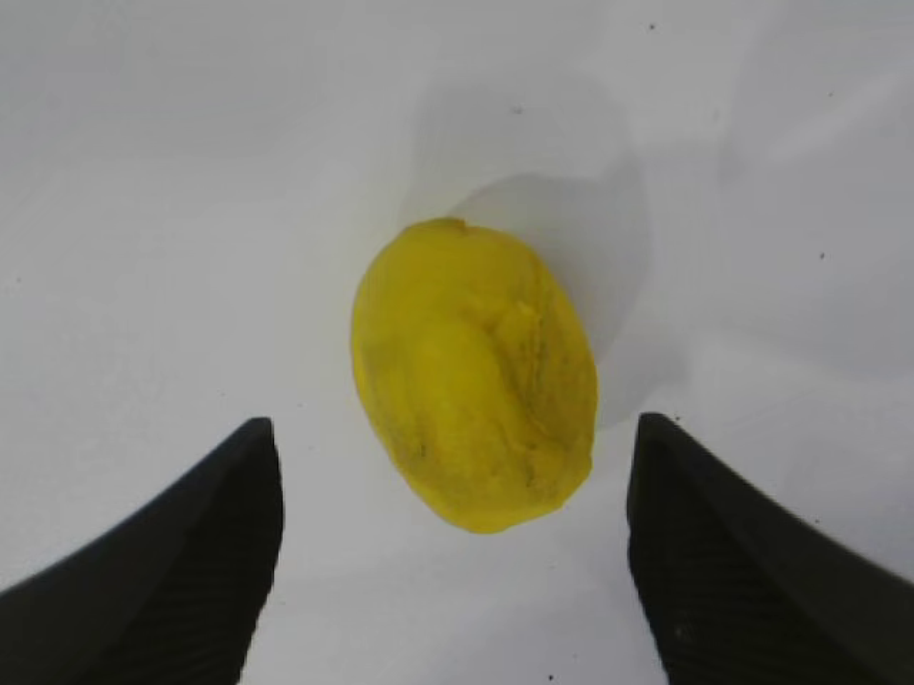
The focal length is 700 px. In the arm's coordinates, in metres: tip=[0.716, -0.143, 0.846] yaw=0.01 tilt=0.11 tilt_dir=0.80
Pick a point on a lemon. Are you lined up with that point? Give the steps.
Lemon: pixel (474, 374)
Spot straight below the gripper: (442, 400)
Error right in the image ≈ 0.007 m
Error up in the image ≈ 0.005 m
Image right, in the arm's axes = (cos(yaw), sin(yaw)) = (cos(0.01), sin(0.01)) = (1.000, 0.010)
Image up, in the arm's axes = (-sin(yaw), cos(yaw)) = (-0.010, 1.000)
Move = error right × image right + error up × image up = 0.007 × (1.000, 0.010) + 0.005 × (-0.010, 1.000) = (0.007, 0.005) m
New position = tip + move = (0.716, -0.143) + (0.007, 0.005) = (0.723, -0.138) m
Length of the move = √(0.007² + 0.005²) = 0.009 m
Lined up (within 0.02 m)? 0.009 < 0.02, so yes
